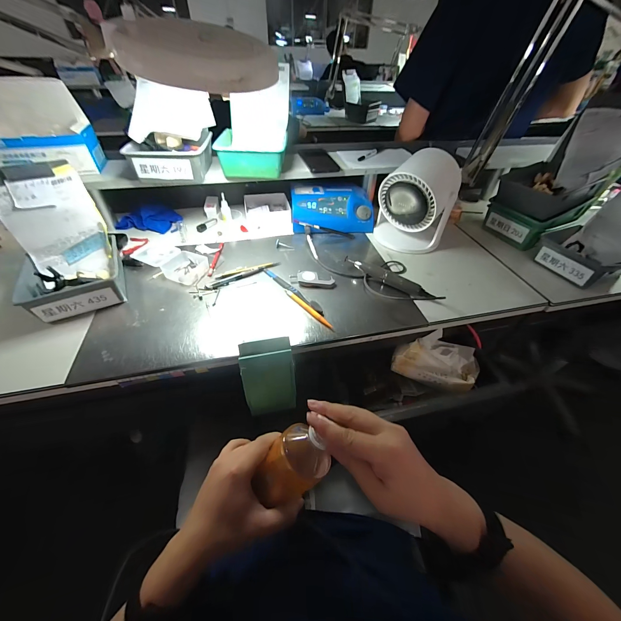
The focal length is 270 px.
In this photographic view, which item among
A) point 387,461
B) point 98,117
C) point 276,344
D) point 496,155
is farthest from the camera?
point 98,117

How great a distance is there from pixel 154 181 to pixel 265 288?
0.351 metres

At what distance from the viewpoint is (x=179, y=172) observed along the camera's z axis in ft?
1.920

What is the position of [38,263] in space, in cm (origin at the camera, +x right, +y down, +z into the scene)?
(-53.8, -9.3, 53.0)

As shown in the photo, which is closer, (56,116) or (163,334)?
(163,334)

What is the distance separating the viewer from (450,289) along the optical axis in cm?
60.0

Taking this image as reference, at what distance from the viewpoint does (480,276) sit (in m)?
0.624

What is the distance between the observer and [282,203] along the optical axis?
84.2 cm

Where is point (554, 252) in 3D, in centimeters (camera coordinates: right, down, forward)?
(56.7, -13.5, 62.3)

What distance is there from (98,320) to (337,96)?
2.259m

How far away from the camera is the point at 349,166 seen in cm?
72.6

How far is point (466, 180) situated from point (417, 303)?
0.528 meters

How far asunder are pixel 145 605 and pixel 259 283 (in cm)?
47.2

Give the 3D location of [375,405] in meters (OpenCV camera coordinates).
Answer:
(0.138, 0.202, 0.569)

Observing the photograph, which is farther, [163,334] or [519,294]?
[519,294]

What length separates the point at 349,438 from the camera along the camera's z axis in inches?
10.19

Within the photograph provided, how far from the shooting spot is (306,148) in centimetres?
82.3

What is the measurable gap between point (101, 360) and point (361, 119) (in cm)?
197.0

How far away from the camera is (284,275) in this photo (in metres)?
0.593

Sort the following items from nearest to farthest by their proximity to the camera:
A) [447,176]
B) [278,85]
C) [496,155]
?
[447,176] → [278,85] → [496,155]

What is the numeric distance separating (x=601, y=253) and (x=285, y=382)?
2.705 feet

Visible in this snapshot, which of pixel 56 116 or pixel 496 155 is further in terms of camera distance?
pixel 496 155

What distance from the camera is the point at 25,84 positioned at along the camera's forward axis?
54.7cm
